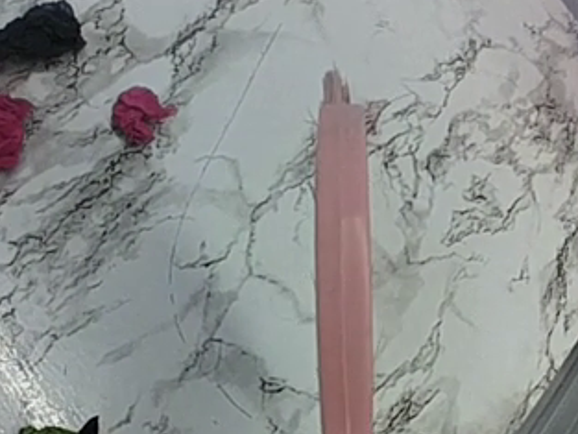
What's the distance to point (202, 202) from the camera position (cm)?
About 32.3 cm.
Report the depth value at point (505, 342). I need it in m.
About 0.371 m.
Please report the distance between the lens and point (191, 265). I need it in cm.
About 30.8 cm.
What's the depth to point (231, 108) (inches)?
About 13.8 in.
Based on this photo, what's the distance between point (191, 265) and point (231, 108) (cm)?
About 9.7 cm.
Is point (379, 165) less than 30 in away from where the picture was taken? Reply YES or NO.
YES.
